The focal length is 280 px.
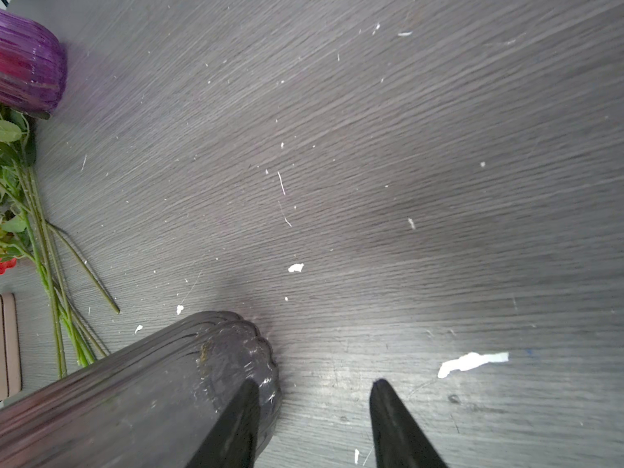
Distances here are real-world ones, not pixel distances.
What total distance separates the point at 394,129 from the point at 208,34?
0.186 m

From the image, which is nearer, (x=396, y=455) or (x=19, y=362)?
(x=396, y=455)

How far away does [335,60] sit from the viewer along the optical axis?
172 millimetres

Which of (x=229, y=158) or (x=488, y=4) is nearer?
(x=488, y=4)

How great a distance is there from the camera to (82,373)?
15.8 cm

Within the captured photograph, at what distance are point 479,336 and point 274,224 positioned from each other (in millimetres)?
140

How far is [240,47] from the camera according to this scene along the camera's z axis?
216 millimetres

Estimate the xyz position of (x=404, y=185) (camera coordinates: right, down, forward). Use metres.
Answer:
(0.051, -0.025, 0.150)

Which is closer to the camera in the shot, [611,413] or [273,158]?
[611,413]

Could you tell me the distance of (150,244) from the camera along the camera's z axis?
0.291 m

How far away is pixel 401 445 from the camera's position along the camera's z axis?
6.4cm

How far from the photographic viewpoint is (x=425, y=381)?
0.147m

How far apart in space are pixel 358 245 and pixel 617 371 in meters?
0.121

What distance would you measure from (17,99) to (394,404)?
54.6cm

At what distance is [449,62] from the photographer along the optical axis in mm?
137

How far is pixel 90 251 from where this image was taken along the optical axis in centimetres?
36.9

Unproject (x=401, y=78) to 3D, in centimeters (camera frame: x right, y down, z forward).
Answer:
(4.9, -8.0, 15.1)

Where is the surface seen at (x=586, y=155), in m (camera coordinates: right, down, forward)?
(0.114, -0.030, 0.110)

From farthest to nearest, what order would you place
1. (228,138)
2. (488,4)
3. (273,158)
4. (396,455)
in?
(228,138), (273,158), (488,4), (396,455)

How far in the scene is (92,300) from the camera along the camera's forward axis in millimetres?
367

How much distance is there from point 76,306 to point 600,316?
1.753 ft

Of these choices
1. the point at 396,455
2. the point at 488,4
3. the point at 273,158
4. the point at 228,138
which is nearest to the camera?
the point at 396,455

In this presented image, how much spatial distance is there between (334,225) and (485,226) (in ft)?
0.273
